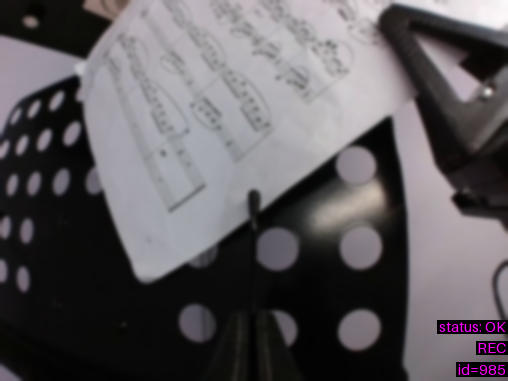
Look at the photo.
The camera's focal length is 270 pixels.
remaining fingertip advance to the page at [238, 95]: 9 cm
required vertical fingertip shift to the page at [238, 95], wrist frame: 7 cm up
